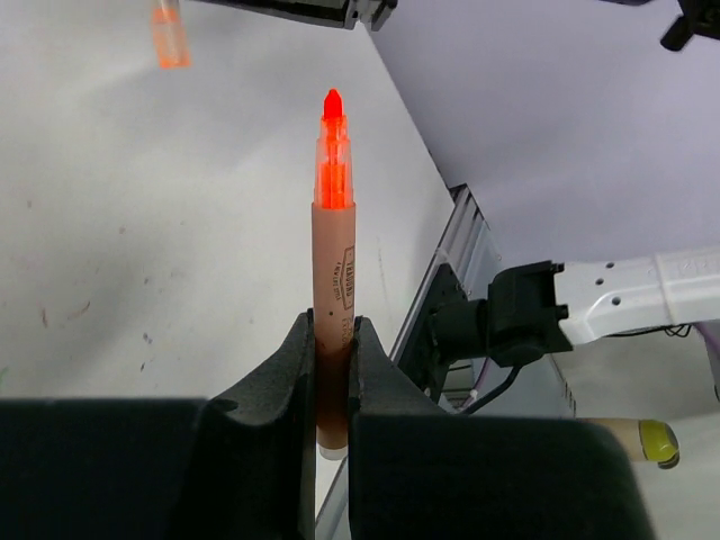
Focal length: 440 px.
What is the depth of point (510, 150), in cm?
63.6
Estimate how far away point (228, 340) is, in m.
0.291
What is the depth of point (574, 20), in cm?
51.3
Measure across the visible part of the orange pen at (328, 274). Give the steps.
Actual size ≈ 1.1 cm
Opposite edges: (313, 274), (354, 274)
Apparent size = 354 − 313 = 41 px
